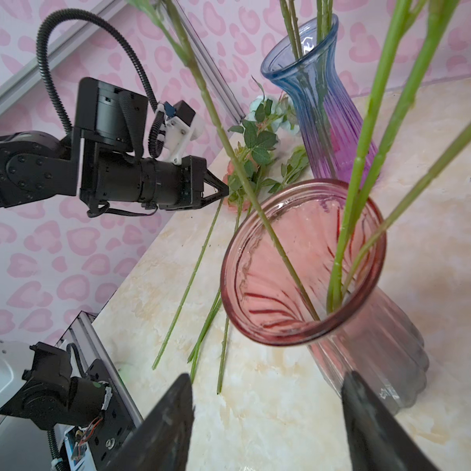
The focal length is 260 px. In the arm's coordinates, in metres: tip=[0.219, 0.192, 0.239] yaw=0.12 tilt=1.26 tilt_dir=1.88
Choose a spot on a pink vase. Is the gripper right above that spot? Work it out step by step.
Pink vase: pixel (389, 355)
Where the gripper would land: (392, 448)
Gap right in the picture: about 0.031 m
Gap up in the picture: about 0.044 m
Picture right, in the arm's axes = (cos(yaw), sin(yaw)) = (cos(0.12), sin(0.12)) = (0.993, 0.120)
Picture up, in the arm's axes = (-sin(yaw), cos(yaw)) = (-0.120, 0.993)
Move = gap right * picture right + gap up * picture up = 0.031 * (0.993, 0.120) + 0.044 * (-0.120, 0.993) = (0.026, 0.047) m
Goal = tip + move = (0.219, 0.192) + (0.026, 0.047) = (0.245, 0.239) m
Distance to move = sqrt(0.026^2 + 0.047^2) = 0.054 m
Lined up (within 0.02 m)? 0.054 >= 0.02, so no
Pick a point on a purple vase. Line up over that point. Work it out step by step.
Purple vase: pixel (329, 118)
Where the gripper would land: (392, 448)
Gap right in the picture: about 0.048 m, ignoring height (the point only appears left of the landing spot because of the viewpoint)
Gap up in the picture: about 0.317 m
Picture right, in the arm's axes = (cos(yaw), sin(yaw)) = (cos(0.12), sin(0.12)) = (0.993, 0.120)
Picture up, in the arm's axes = (-sin(yaw), cos(yaw)) = (-0.120, 0.993)
Move = gap right * picture right + gap up * picture up = 0.048 * (0.993, 0.120) + 0.317 * (-0.120, 0.993) = (0.010, 0.321) m
Goal = tip + move = (0.219, 0.192) + (0.010, 0.321) = (0.229, 0.513) m
Distance to move = sqrt(0.010^2 + 0.321^2) = 0.321 m
Lined up to begin with (within 0.02 m)? 0.321 >= 0.02, so no
